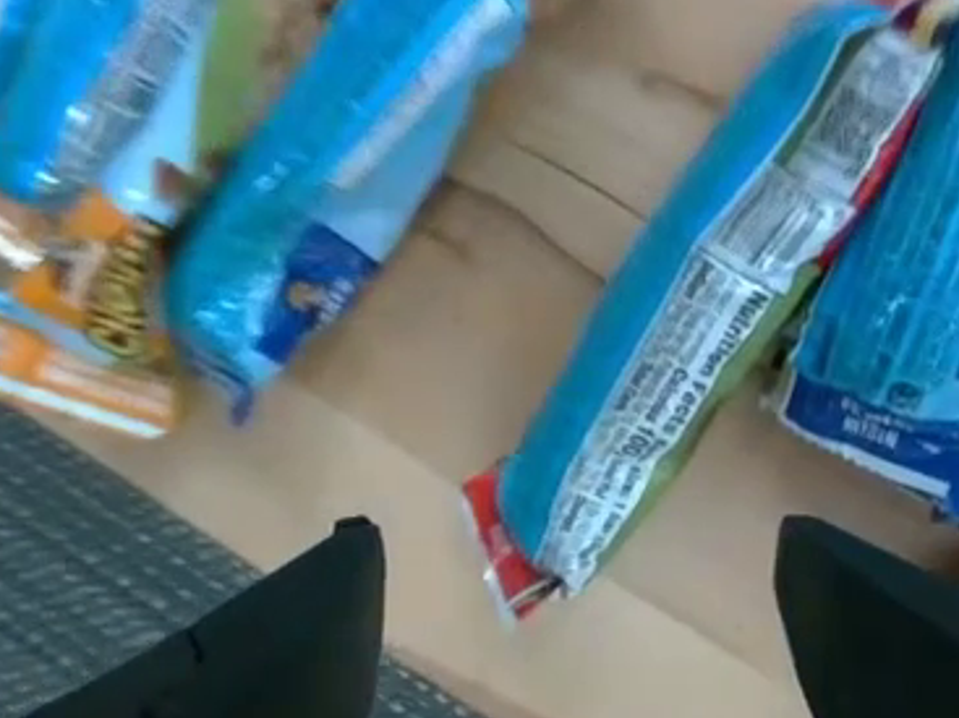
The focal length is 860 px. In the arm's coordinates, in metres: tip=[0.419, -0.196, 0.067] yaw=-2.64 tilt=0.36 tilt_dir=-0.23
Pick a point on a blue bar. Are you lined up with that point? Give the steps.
Blue bar: at (670, 382)
Where the gripper would land: (651, 488)
Gap right in the image: about 0.003 m
Gap up in the image: about 0.020 m
Image right, in the arm's axes = (cos(yaw), sin(yaw)) = (cos(-2.64), sin(-2.64)) = (-0.877, -0.481)
Image up, in the arm's axes = (-sin(yaw), cos(yaw)) = (0.481, -0.877)
Move = gap right * image right + gap up * image up = 0.003 * (-0.877, -0.481) + 0.020 * (0.481, -0.877) = (0.007, -0.019) m
Goal = tip + move = (0.419, -0.196) + (0.007, -0.019) = (0.426, -0.215) m
Length of the move = sqrt(0.007^2 + (-0.019)^2) = 0.02025 m
Lined up (within 0.02 m)? 0.02025 >= 0.02, so no
